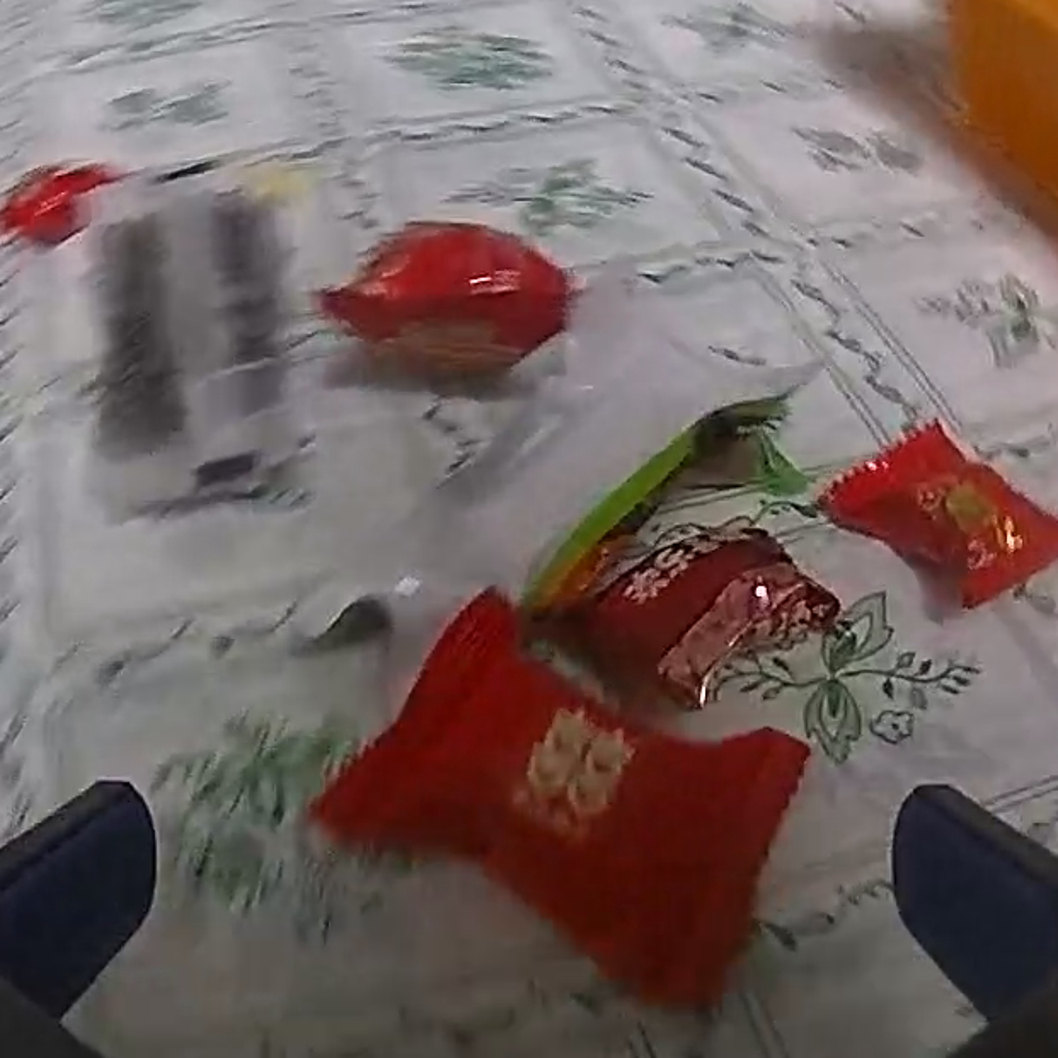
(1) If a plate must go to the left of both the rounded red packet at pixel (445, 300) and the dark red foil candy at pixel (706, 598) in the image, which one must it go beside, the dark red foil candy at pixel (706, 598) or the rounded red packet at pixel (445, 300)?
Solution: the rounded red packet
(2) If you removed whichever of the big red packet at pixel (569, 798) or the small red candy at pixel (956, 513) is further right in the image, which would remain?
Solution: the big red packet
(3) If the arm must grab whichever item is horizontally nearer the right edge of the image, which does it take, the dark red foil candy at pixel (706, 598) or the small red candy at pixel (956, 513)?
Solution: the small red candy
